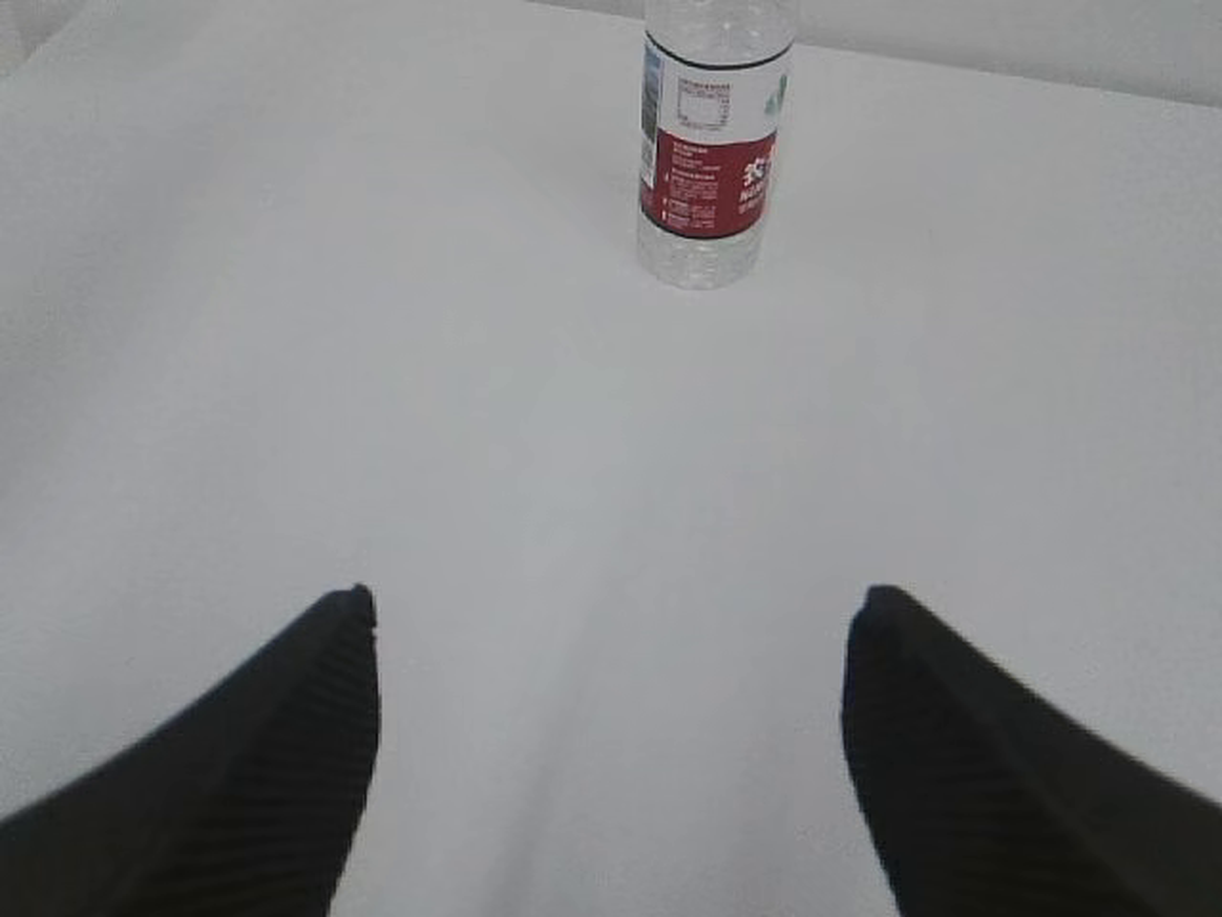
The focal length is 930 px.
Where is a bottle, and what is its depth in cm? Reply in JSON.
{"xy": [711, 144], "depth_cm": 40.8}
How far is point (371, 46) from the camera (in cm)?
60.3
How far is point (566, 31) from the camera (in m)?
0.62
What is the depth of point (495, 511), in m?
0.39
